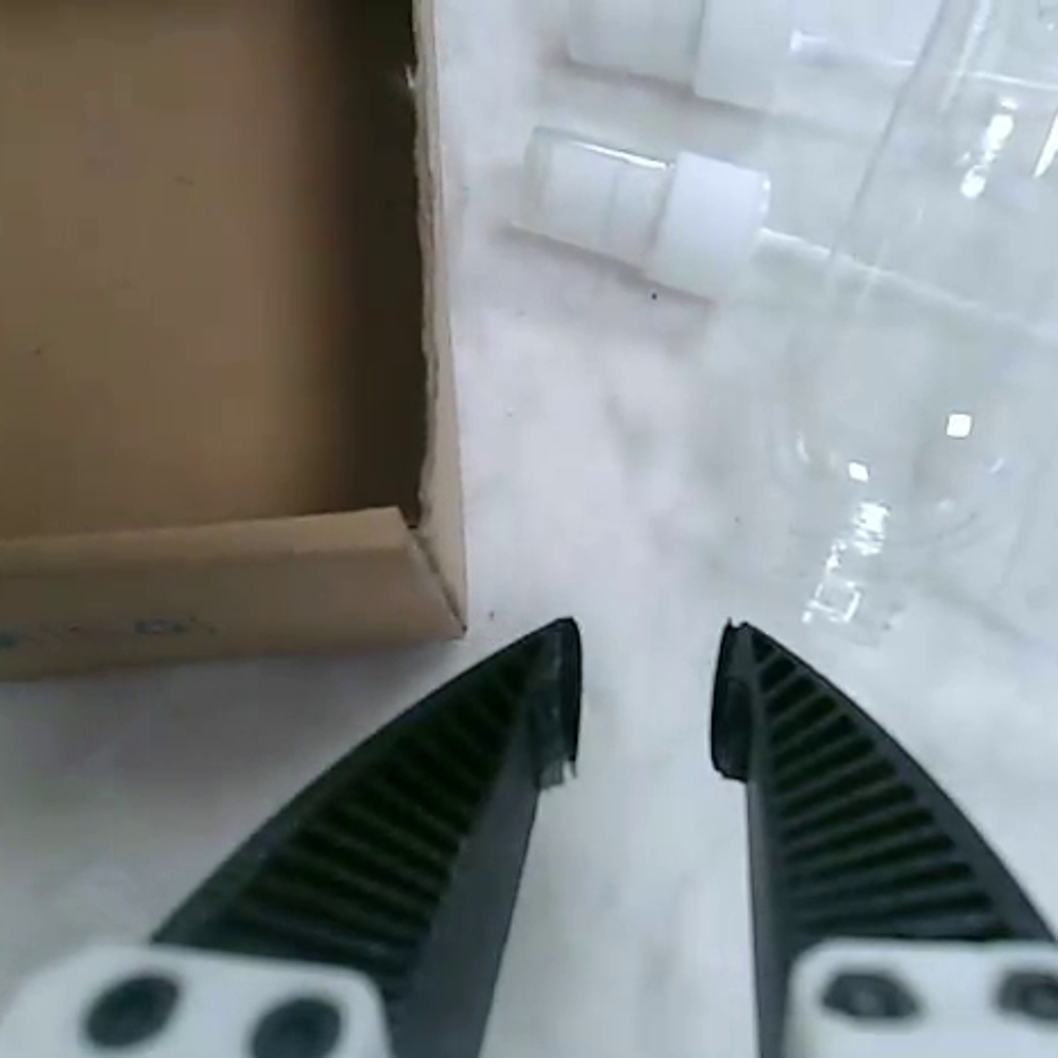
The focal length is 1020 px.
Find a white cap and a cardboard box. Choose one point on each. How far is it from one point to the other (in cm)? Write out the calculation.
White cap: at (719, 46), depth ≈ 18.8 cm
Cardboard box: at (180, 451), depth ≈ 17.4 cm
Difference across the image ≈ 12.0 cm
Depth difference = 18.8 - 17.4 = 1.4 cm
Distance = √(difference across the image² + depth difference²) = √(12.0² + 1.4²) = 12.1 cm
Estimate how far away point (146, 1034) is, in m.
0.068
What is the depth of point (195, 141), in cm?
19.3
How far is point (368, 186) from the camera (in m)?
0.192
